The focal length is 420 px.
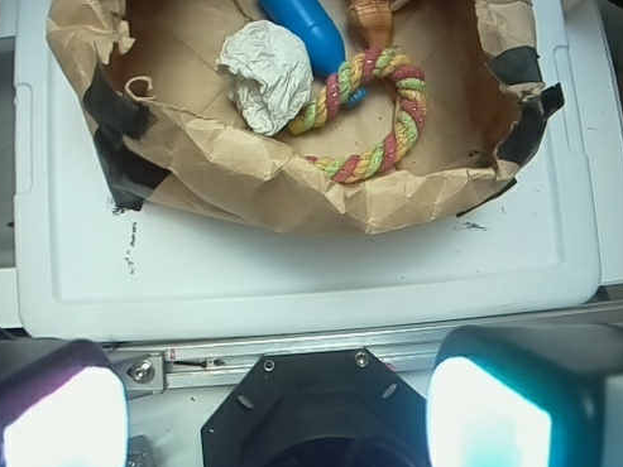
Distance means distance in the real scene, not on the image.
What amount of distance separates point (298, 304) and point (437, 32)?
219mm

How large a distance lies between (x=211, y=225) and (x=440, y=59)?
0.660 ft

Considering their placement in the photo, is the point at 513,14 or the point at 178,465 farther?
the point at 178,465

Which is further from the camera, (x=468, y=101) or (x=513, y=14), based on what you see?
(x=468, y=101)

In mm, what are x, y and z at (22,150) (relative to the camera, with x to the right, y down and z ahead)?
(-210, -60, 276)

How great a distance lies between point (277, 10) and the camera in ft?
0.896

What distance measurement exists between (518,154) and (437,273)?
0.398 ft

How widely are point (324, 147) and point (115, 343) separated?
201mm

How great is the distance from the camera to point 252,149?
0.174 metres

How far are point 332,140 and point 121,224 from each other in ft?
0.523

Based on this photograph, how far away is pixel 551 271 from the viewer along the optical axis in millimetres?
301

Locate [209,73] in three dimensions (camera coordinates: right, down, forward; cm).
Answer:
(-7.2, -11.4, 28.6)

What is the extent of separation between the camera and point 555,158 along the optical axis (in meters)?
0.304

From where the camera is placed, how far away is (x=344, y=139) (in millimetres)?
296

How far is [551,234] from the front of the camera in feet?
0.997

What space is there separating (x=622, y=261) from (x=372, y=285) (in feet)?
0.609

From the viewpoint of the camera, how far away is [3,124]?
0.308 m

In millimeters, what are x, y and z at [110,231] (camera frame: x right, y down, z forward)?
(-140, -1, 278)

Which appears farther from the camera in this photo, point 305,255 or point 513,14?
point 305,255

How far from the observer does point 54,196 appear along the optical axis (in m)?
0.277

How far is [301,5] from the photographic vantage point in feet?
0.883
